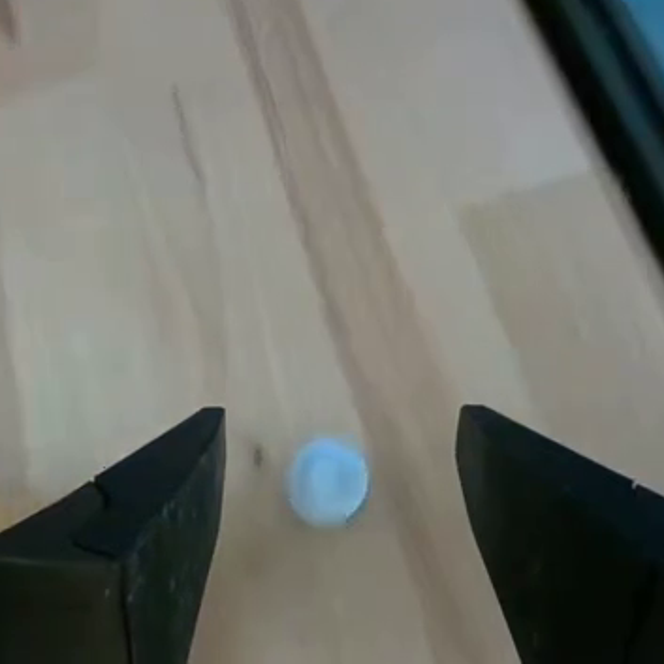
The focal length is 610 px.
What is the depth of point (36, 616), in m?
0.042
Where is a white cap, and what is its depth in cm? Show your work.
Pixel: (330, 469)
Edges: (286, 481), (367, 481)
Span in the image = 367 − 286 = 81 px
Actual span ≈ 1.7 cm
Depth = focal length × actual span ÷ span in the image = 610 × 1.7 ÷ 81 = 12.8 cm
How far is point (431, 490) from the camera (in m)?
0.162
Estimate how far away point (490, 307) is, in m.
0.174
